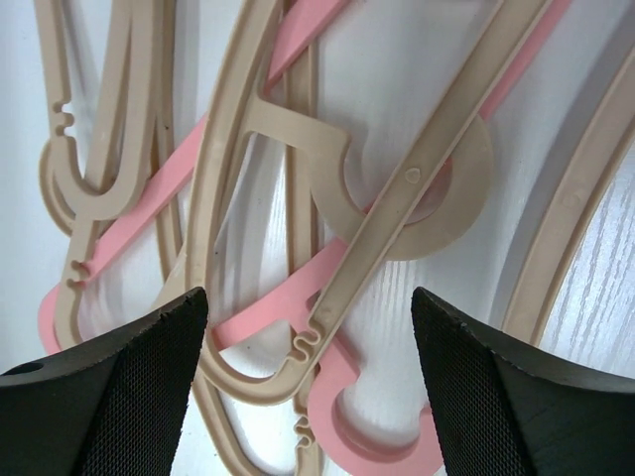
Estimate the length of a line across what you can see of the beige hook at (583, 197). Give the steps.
Real size ≈ 1.5 cm
Edge pixels: (559, 186), (597, 204)
Size in pixels = √((597 - 559)² + (204 - 186)²) = 42 px
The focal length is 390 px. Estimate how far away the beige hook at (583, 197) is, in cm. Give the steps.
Depth = focal length · real size / size in pixels = 390 · 1.5 / 42 = 13.9 cm
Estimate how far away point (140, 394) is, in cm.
9.1
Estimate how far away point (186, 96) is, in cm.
21.7
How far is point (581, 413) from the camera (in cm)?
5.5
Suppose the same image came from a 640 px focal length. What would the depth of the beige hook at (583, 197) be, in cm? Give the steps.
Depth = focal length · real size / size in pixels = 640 · 1.5 / 42 = 22.9 cm
